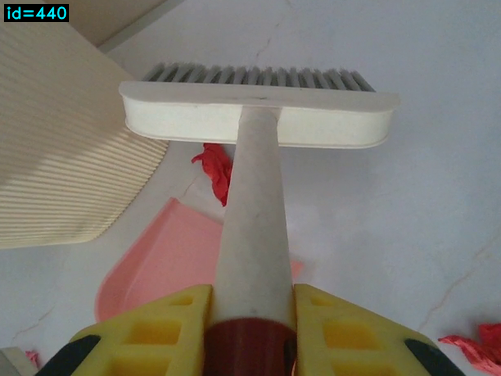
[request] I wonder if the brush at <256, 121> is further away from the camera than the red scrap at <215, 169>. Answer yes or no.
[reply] No
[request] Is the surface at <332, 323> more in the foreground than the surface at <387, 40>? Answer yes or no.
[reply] Yes
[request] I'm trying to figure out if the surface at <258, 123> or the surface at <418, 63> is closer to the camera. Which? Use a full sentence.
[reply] Of the two, the surface at <258, 123> and the surface at <418, 63>, the one nearest the camera is the surface at <258, 123>.
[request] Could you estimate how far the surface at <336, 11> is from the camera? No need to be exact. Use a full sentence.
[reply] The camera is separated from the surface at <336, 11> by 32 centimeters.
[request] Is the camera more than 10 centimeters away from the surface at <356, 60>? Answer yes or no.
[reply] Yes
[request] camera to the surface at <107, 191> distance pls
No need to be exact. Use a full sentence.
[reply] The camera is separated from the surface at <107, 191> by 31 centimeters.
